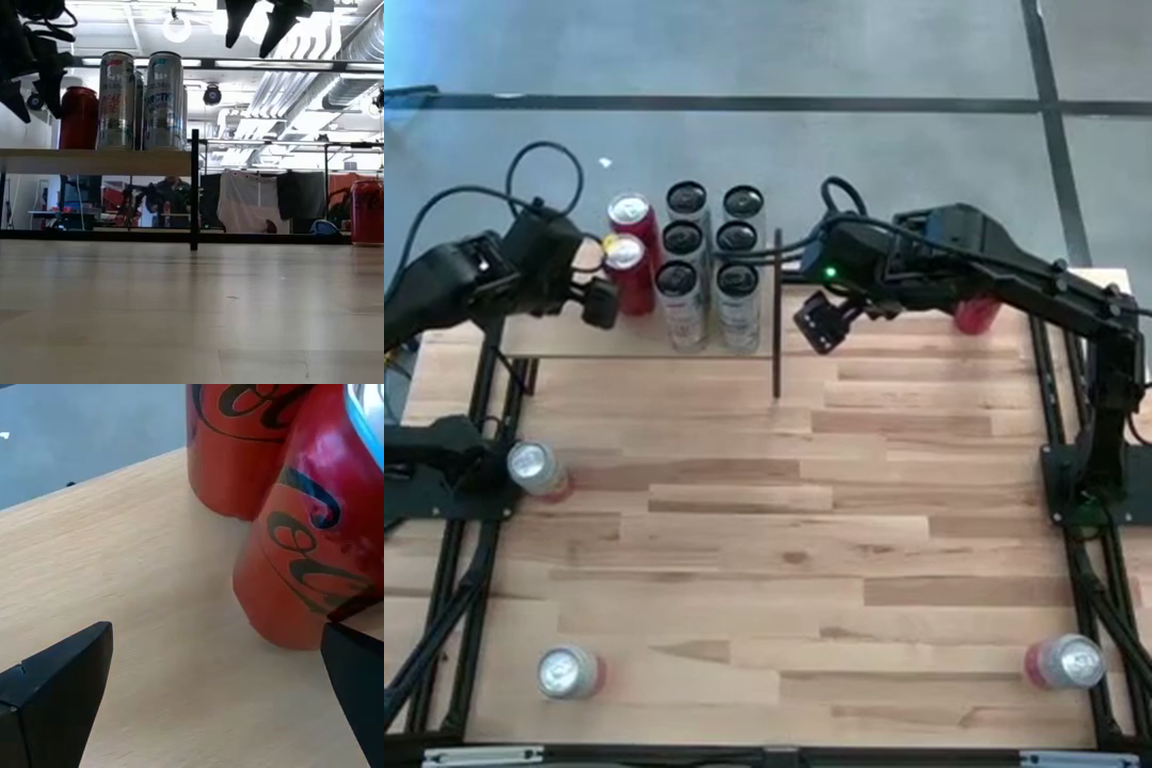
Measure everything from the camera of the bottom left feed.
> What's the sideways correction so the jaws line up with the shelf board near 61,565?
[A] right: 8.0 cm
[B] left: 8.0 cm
[B] left: 8.0 cm
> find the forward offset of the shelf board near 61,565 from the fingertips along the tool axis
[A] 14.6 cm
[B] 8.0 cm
[B] 8.0 cm
